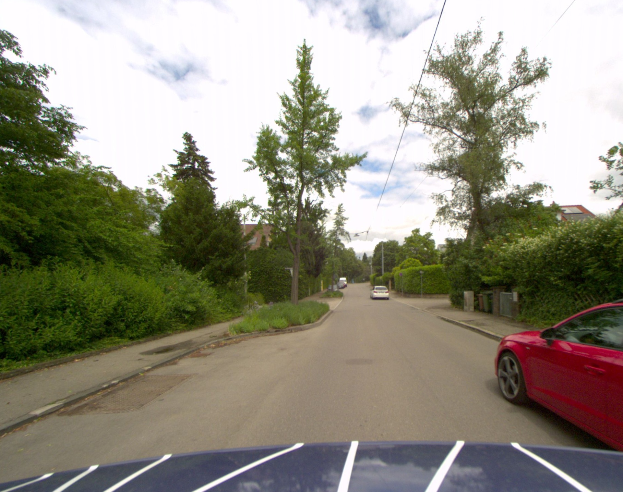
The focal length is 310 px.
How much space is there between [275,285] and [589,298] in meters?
27.9

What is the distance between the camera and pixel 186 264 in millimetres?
17564

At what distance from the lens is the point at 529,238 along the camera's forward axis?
10606 mm

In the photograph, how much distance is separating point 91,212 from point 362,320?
1138cm

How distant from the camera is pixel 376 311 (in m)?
16.8

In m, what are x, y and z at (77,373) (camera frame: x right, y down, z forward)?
(-4.43, 2.50, 6.46)

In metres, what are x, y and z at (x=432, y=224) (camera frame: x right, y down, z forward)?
(7.99, -1.40, 19.68)

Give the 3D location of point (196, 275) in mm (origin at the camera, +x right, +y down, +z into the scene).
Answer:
(-5147, 1446, 15297)

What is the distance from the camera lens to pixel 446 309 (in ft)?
55.1

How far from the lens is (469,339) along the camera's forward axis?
27.0 feet

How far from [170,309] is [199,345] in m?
2.20

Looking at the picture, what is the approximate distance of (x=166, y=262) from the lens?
15914 mm

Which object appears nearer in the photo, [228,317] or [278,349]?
[278,349]

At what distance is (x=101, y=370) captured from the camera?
6641 millimetres

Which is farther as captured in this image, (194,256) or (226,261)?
(226,261)

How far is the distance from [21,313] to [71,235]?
569 centimetres

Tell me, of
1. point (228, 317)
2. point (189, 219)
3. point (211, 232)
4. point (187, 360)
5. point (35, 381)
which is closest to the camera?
point (35, 381)

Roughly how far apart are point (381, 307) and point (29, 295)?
16591 mm

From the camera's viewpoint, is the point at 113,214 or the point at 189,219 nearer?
the point at 113,214

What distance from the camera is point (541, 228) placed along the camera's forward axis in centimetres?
1140

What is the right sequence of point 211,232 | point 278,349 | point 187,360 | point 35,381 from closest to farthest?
point 35,381, point 187,360, point 278,349, point 211,232

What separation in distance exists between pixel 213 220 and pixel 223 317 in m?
4.88

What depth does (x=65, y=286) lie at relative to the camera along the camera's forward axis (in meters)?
7.38
